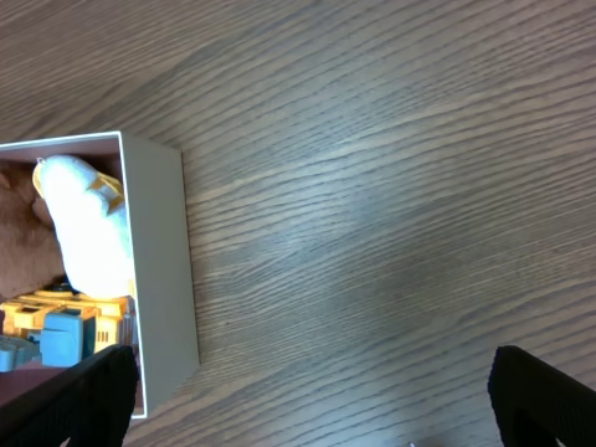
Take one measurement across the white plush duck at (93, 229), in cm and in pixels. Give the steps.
Real size ≈ 11.6 cm
Endpoints: (67, 156), (118, 296)
Apparent size = √((118 - 67)² + (296 - 156)²) = 149 px
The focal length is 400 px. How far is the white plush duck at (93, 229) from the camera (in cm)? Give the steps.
Depth = focal length · real size / apparent size = 400 · 11.6 / 149 = 31.1 cm
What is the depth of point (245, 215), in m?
0.35
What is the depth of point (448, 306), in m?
0.33
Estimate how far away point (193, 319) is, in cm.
34.9
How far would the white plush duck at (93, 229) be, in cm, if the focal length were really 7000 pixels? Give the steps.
Depth = focal length · real size / apparent size = 7000 · 11.6 / 149 = 545.0 cm
